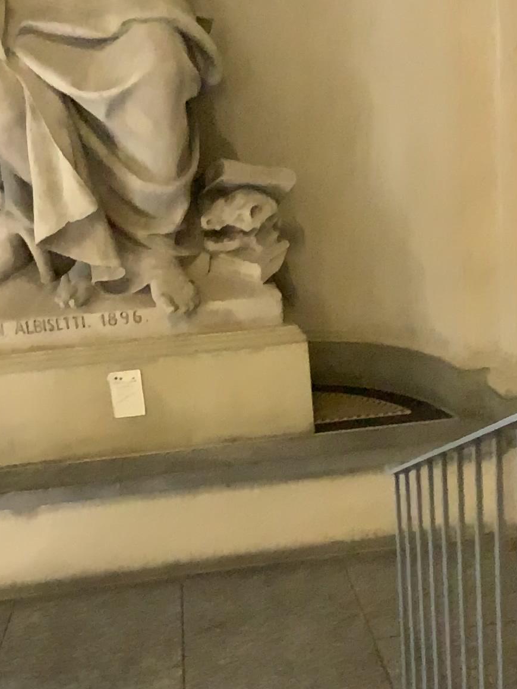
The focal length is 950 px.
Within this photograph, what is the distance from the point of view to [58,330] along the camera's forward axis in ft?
13.5

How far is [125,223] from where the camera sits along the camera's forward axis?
408 centimetres

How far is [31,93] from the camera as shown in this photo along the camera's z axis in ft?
12.3

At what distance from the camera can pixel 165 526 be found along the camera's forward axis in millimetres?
4044

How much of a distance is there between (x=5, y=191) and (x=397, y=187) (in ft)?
5.83

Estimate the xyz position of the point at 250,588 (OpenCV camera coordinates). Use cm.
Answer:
(-3, 101, 393)

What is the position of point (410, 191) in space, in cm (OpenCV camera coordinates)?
(70, -71, 439)

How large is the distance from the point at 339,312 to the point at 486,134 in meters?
1.34

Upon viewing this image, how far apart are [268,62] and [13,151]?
5.47 feet

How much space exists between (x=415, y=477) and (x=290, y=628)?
174 centimetres

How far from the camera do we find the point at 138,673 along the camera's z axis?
3383mm

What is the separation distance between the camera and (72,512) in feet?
12.9

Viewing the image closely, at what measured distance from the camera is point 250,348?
13.6 ft

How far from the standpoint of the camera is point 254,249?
4238 millimetres

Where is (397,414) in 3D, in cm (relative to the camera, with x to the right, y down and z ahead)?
(66, 34, 453)

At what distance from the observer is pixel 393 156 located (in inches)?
175

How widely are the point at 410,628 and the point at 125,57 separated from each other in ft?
8.08
